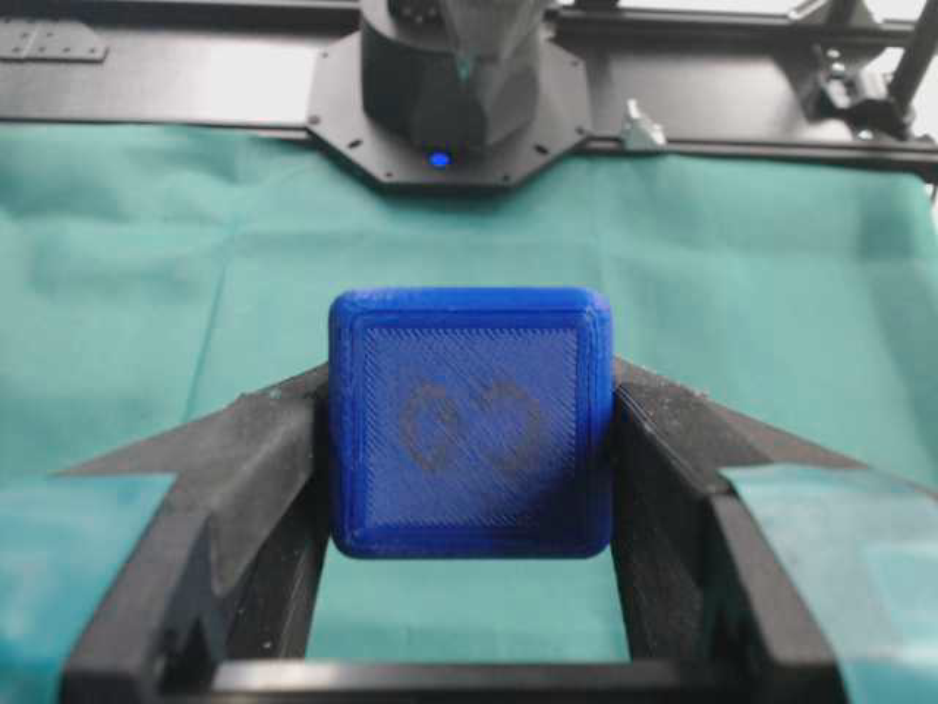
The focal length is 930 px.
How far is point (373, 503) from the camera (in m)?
0.15
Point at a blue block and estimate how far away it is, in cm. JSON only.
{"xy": [471, 395], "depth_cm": 14.7}
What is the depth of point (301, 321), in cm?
56.5
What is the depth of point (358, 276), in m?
0.59
